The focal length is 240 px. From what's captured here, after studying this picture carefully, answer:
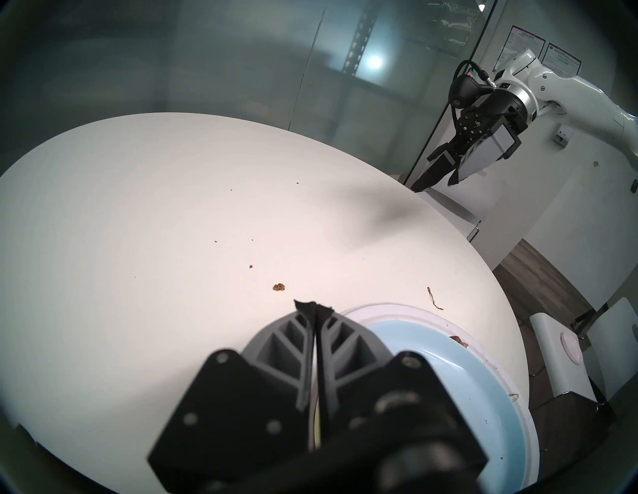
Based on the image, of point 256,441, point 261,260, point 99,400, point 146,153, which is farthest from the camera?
point 146,153

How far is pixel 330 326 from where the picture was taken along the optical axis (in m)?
0.101

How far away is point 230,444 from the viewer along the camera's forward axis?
0.154ft

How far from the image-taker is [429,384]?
0.065 m

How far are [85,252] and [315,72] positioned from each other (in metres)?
0.934

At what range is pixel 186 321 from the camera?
0.649ft

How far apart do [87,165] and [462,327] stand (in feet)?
1.945

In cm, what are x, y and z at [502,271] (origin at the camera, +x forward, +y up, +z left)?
(228.0, -26.0, -188.9)

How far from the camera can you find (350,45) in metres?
0.833

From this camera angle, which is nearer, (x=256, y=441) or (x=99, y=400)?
(x=256, y=441)

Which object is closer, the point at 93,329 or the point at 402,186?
the point at 93,329

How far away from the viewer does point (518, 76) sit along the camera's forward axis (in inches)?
10.81

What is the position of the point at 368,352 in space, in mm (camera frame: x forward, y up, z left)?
(82, -37, -18)

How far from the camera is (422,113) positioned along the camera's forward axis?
1.458m

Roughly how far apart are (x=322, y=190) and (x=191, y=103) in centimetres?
55.7

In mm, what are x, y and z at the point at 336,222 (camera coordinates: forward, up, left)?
(405, 39, -33)

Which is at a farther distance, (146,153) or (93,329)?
(146,153)

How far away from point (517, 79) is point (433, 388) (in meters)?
0.413

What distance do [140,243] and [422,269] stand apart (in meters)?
0.387

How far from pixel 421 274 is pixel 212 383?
362mm

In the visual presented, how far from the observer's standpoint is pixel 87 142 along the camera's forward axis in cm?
34.6

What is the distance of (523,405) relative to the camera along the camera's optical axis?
205mm

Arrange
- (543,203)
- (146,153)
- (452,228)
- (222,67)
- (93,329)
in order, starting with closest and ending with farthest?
(93,329)
(146,153)
(452,228)
(222,67)
(543,203)
